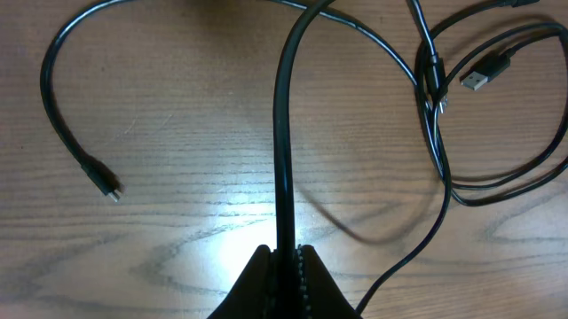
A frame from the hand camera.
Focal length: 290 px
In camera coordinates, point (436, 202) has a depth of 25.6 centimetres.
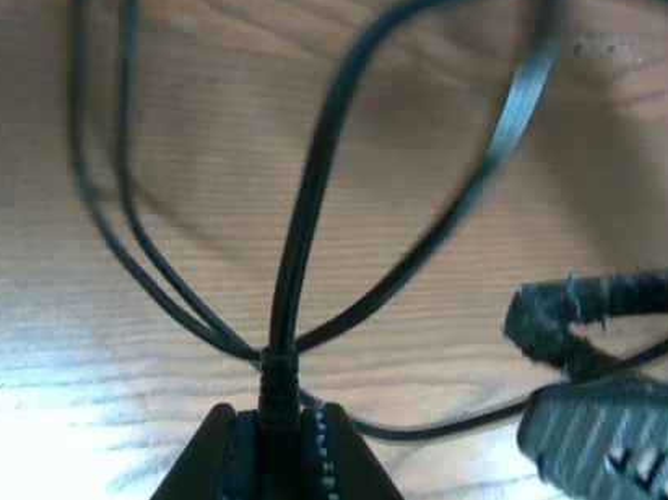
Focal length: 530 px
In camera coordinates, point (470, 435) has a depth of 32.9 centimetres.
